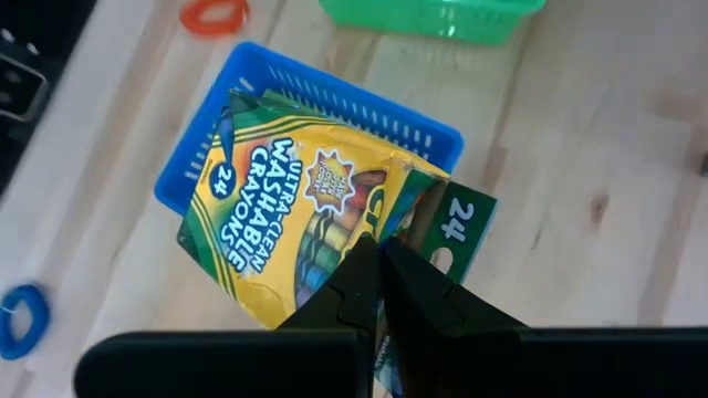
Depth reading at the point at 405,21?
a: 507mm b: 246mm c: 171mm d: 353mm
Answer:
b
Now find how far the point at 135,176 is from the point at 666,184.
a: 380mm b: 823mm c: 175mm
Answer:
a
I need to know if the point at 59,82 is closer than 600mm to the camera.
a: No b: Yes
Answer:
b
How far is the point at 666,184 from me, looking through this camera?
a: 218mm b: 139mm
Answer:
a
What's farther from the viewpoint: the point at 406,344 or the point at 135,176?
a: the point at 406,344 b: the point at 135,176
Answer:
b
